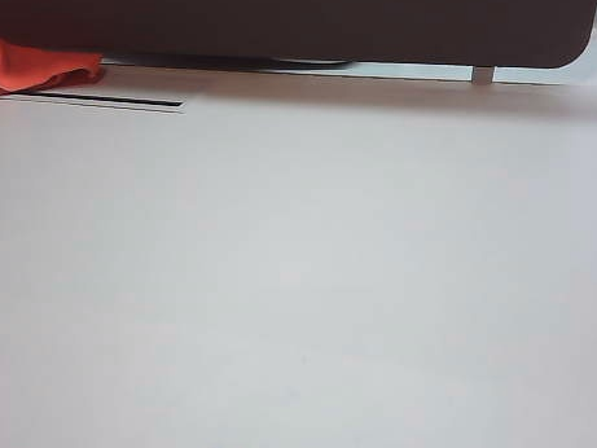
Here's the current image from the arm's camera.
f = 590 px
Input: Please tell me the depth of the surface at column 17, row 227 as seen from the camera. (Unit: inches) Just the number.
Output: 17.5
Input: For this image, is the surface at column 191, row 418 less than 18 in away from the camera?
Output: Yes
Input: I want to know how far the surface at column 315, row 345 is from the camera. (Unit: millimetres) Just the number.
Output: 323
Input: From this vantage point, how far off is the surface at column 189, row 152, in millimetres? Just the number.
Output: 555
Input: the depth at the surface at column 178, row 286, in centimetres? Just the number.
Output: 37.4
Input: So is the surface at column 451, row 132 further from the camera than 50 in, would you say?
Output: No
